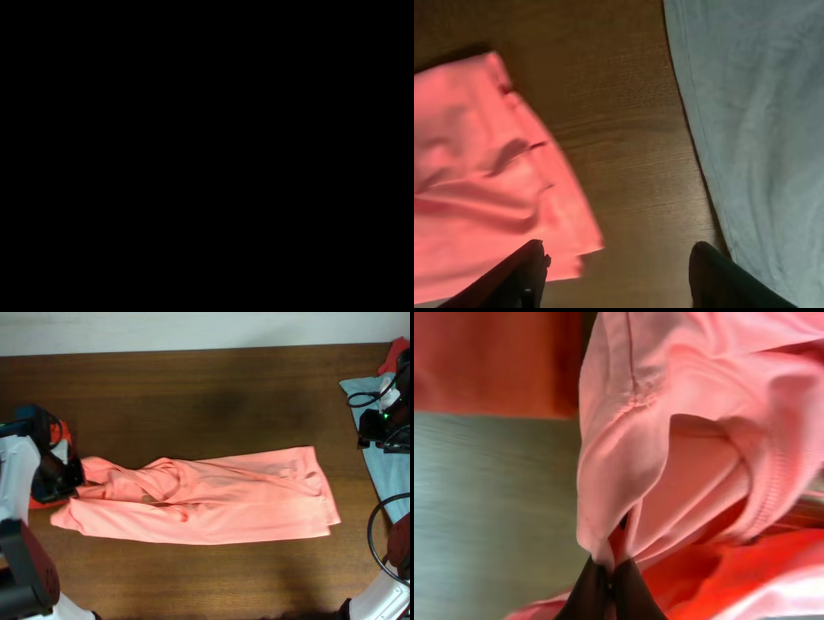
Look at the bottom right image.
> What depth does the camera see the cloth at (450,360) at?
4.8 in
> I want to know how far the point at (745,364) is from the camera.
5.7 in
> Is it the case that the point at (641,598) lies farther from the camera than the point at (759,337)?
nope
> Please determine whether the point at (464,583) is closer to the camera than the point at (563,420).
nope
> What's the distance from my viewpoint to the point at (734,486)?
6.8 in
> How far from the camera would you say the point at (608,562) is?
3.2 in
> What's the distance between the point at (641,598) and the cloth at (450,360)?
4.9 in
